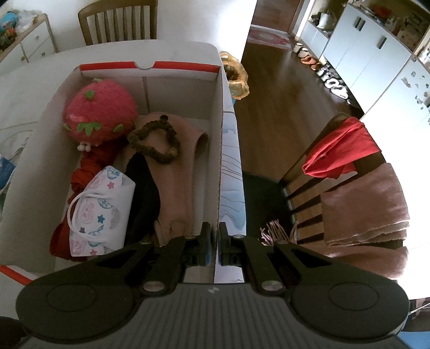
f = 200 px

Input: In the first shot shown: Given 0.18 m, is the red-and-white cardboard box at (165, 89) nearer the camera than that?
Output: no
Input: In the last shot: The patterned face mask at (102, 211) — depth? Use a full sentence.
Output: The estimated depth of the patterned face mask at (102, 211) from the camera is 0.187 m.
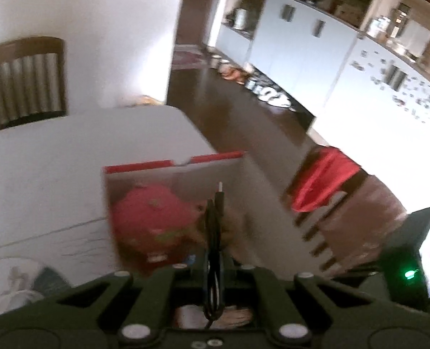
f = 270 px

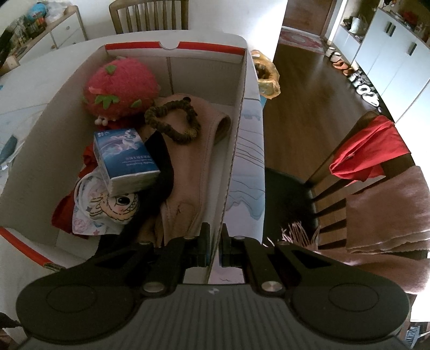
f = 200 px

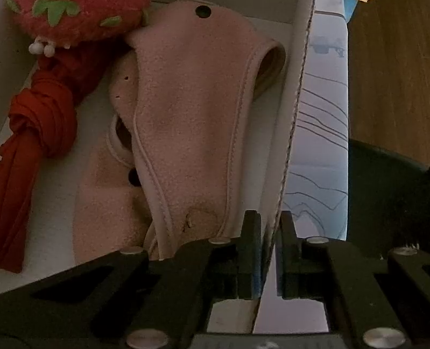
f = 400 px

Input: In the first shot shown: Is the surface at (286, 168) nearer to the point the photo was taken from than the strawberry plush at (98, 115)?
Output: no
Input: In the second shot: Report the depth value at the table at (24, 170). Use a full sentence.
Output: Looking through the camera, the table at (24, 170) is about 0.403 m away.
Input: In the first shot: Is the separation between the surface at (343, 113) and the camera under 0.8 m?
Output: yes
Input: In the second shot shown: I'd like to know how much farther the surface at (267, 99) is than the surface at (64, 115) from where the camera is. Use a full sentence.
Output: Subtracting the depth of the surface at (64, 115) from that of the surface at (267, 99) gives 1.268 m.
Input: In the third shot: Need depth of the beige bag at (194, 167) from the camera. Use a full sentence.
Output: From the lens, the beige bag at (194, 167) is about 0.224 m away.
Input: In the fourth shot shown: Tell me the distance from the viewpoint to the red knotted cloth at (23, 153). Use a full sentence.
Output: In camera coordinates, the red knotted cloth at (23, 153) has a depth of 0.220 m.
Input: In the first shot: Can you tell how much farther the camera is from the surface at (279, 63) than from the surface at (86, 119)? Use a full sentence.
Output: From the viewpoint, the surface at (279, 63) is farther than the surface at (86, 119) by approximately 1.603 m.
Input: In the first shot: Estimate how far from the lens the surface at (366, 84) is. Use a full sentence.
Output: Looking through the camera, the surface at (366, 84) is about 1.267 m away.
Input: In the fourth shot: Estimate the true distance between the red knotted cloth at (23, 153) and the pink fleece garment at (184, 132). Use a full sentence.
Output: The real-world distance between the red knotted cloth at (23, 153) and the pink fleece garment at (184, 132) is approximately 0.098 m.
